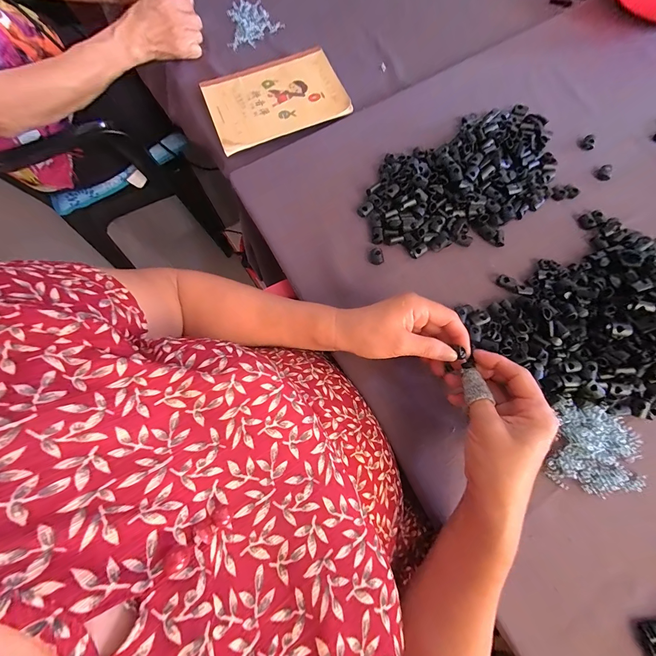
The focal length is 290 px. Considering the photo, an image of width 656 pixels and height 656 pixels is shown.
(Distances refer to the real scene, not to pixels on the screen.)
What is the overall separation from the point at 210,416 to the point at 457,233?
0.356 metres

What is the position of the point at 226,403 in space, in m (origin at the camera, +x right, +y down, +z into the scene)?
(-0.066, 0.049, 0.191)

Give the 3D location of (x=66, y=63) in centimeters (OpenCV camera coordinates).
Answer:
(-38.8, -39.2, 43.5)

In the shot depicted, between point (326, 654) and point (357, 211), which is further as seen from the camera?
point (357, 211)

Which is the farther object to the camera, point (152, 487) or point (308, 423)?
point (308, 423)

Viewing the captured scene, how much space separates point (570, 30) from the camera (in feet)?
1.593

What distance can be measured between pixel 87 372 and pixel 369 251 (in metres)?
0.315

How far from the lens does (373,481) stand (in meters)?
0.272

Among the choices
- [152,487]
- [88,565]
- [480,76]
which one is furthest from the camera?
[480,76]

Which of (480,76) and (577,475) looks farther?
(480,76)

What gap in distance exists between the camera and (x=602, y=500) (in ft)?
1.008

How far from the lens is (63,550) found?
4.79 inches

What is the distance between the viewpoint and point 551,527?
30.6 centimetres

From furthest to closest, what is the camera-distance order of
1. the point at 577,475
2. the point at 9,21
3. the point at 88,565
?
1. the point at 9,21
2. the point at 577,475
3. the point at 88,565

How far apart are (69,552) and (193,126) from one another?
61.5 centimetres

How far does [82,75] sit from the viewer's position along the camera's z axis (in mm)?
445

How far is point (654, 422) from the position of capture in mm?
324

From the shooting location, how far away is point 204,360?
0.205m

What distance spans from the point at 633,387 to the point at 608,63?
517mm

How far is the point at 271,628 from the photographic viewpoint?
0.513 feet

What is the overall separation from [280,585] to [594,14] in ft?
2.998

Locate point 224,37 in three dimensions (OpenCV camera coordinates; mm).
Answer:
(-182, -510, 514)

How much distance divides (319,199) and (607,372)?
40.8 cm
